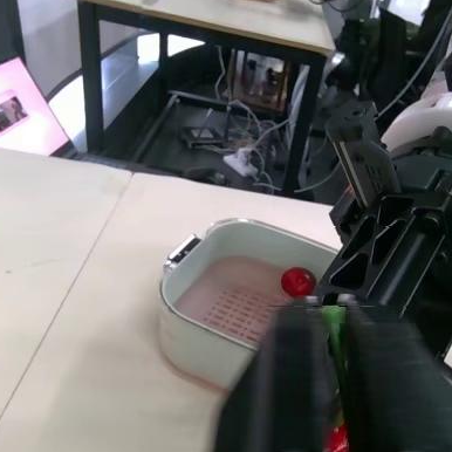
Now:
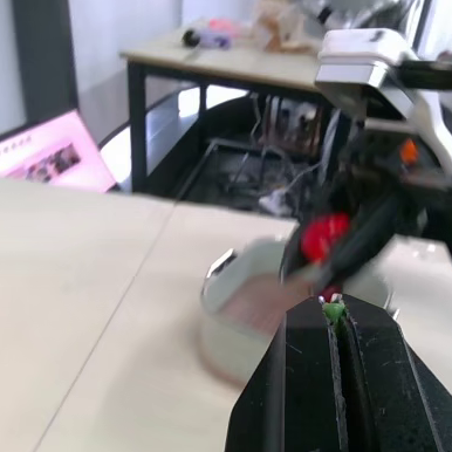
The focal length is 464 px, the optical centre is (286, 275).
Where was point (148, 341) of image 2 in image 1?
[103, 332]
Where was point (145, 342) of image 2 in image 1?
[100, 333]
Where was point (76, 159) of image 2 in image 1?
[21, 113]
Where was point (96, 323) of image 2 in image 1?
[45, 312]
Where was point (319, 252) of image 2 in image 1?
moved
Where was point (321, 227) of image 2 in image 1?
moved
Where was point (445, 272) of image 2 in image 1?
hidden
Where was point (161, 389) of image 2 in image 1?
[118, 387]
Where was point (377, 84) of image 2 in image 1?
moved
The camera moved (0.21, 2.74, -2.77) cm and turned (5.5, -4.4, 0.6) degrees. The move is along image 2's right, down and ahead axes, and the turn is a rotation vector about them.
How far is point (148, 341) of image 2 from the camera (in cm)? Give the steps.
In image 1: (103, 332)
Lens distortion: small
With the camera's turn undone = (103, 332) rotated by (-5.5, 4.4, -0.6) degrees = (141, 377)
Shift in y = 377 − 341 = 36 px
Pixels from centre = 377 − 275 = 102 px
Depth = (focal length × move down − pixels from centre × move ahead) ÷ shift = (464 × 2.74 − 102 × (-2.77)) ÷ 36 = (1271.36 − (-282.54)) ÷ 36 = 1553.9 ÷ 36 = 43.2 cm
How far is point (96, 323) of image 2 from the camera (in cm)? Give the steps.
In image 1: (45, 312)
Lens distortion: small
With the camera's turn undone = (45, 312) rotated by (-5.5, 4.4, -0.6) degrees = (87, 357)
Shift in y = 357 − 323 = 34 px
Pixels from centre = 357 − 275 = 82 px
Depth = (focal length × move down − pixels from centre × move ahead) ÷ shift = (464 × 2.74 − 82 × (-2.77)) ÷ 34 = (1271.36 − (-227.14)) ÷ 34 = 1498.5 ÷ 34 = 44.1 cm
